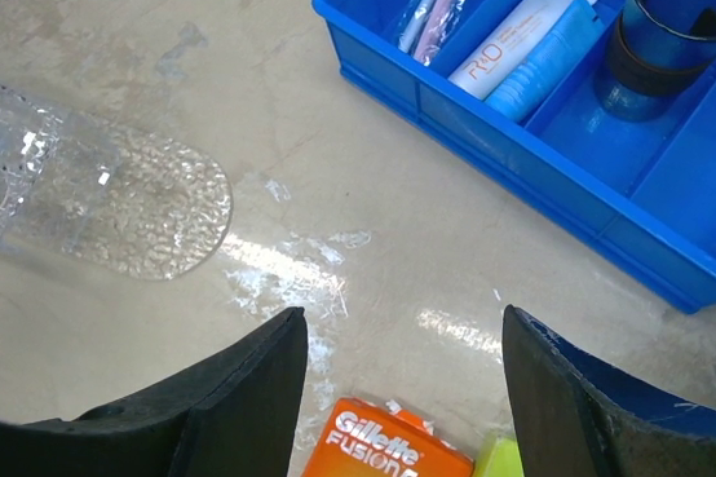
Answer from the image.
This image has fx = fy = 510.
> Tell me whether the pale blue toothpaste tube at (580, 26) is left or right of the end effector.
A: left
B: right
B
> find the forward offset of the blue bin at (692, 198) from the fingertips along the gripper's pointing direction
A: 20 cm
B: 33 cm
A
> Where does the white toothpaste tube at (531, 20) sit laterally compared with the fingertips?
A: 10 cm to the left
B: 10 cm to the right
B
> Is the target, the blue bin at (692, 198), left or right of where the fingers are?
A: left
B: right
B
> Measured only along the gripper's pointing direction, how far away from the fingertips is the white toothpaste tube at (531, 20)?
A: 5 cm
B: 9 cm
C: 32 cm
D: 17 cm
C
